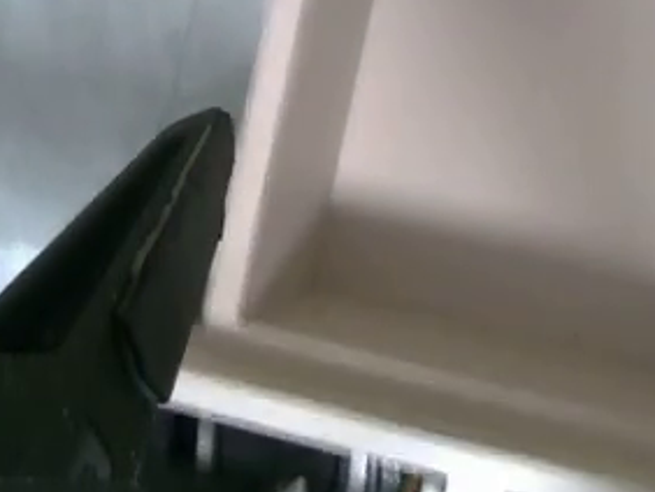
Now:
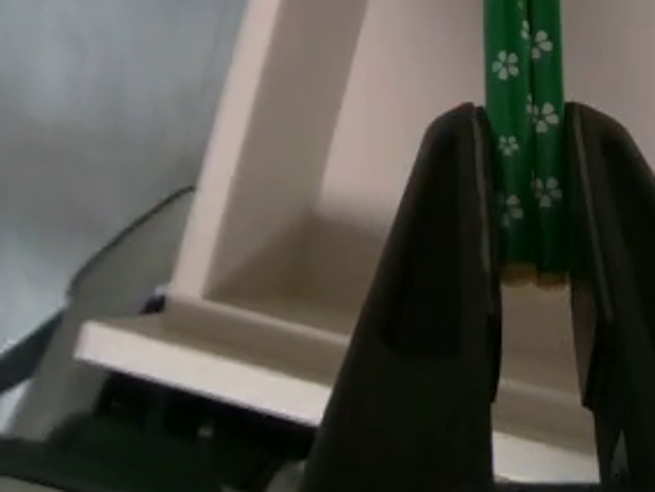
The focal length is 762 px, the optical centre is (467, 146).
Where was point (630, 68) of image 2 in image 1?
[651, 57]
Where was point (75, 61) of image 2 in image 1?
out of view
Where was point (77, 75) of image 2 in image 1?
[55, 12]
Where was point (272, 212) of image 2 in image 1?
[294, 215]
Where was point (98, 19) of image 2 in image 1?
out of view
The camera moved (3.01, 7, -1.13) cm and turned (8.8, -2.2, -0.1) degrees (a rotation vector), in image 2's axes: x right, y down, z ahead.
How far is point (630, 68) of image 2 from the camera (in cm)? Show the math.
Same point in image 1: (651, 57)
Lens distortion: small
Corrected for the turn = (651, 57) rotated by (-8.8, 2.2, 0.1) degrees = (681, 175)
Shift in y = 175 - 68 = 107 px
Pixels from centre = 175 - 146 = 29 px
Depth = (focal length * move down - pixels from centre * move ahead) / shift = (762 * 7 - 29 * (-1.13)) / 107 = (5334 - (-32.77)) / 107 = 5366.77 / 107 = 50.2 cm
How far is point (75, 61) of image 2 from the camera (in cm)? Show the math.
Same point in image 1: out of view, so can't triangulate
Depth by eye ~ 94.4 cm
